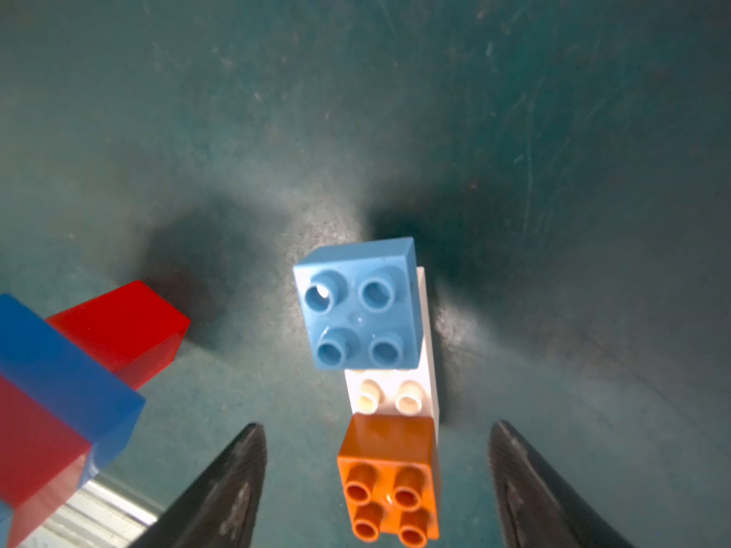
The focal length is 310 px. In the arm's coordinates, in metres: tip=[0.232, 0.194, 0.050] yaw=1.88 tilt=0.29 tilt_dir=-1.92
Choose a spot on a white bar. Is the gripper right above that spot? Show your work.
White bar: pixel (392, 396)
Spot straight below the gripper: (377, 408)
Gap right in the image: about 0.004 m
Gap up in the image: about 0.004 m
Image right, in the arm's axes = (cos(yaw), sin(yaw)) = (cos(1.88), sin(1.88)) = (-0.304, 0.953)
Image up, in the arm's axes = (-sin(yaw), cos(yaw)) = (-0.953, -0.304)
Move = gap right * image right + gap up * image up = 0.004 * (-0.304, 0.953) + 0.004 * (-0.953, -0.304) = (-0.005, 0.003) m
New position = tip + move = (0.232, 0.194) + (-0.005, 0.003) = (0.227, 0.197) m
Length of the move = sqrt((-0.005)^2 + 0.003^2) = 0.006 m
Lined up (within 0.02 m)? 0.006 < 0.02, so yes
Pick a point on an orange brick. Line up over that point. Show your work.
Orange brick: pixel (390, 478)
Spot straight below the gripper: (377, 408)
Gap right in the image: about 0.007 m
Gap up in the image: about -0.014 m
Image right, in the arm's axes = (cos(yaw), sin(yaw)) = (cos(1.88), sin(1.88)) = (-0.304, 0.953)
Image up, in the arm's axes = (-sin(yaw), cos(yaw)) = (-0.953, -0.304)
Move = gap right * image right + gap up * image up = 0.007 * (-0.304, 0.953) + (-0.014) * (-0.953, -0.304) = (0.011, 0.011) m
New position = tip + move = (0.232, 0.194) + (0.011, 0.011) = (0.243, 0.205) m
Length of the move = sqrt(0.011^2 + 0.011^2) = 0.016 m
Lined up before moving (within 0.02 m)? 0.016 < 0.02, so yes
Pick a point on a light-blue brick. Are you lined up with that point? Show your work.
Light-blue brick: pixel (362, 304)
Spot straight below the gripper: (377, 408)
Gap right in the image: about -0.002 m
Gap up in the image: about 0.044 m
Image right, in the arm's axes = (cos(yaw), sin(yaw)) = (cos(1.88), sin(1.88)) = (-0.304, 0.953)
Image up, in the arm's axes = (-sin(yaw), cos(yaw)) = (-0.953, -0.304)
Move = gap right * image right + gap up * image up = -0.002 * (-0.304, 0.953) + 0.044 * (-0.953, -0.304) = (-0.041, -0.015) m
New position = tip + move = (0.232, 0.194) + (-0.041, -0.015) = (0.191, 0.179) m
Length of the move = sqrt((-0.041)^2 + (-0.015)^2) = 0.044 m
Lined up (within 0.02 m)? 0.044 >= 0.02, so no
